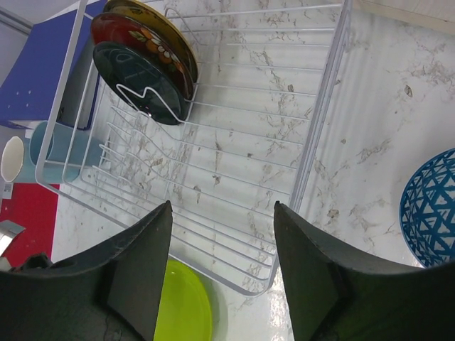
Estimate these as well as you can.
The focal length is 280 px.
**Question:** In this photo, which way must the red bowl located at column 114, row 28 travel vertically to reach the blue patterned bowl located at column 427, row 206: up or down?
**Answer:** down

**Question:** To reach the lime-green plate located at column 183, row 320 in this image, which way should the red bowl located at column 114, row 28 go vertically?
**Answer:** down

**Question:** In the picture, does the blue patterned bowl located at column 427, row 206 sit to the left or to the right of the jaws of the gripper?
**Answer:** right

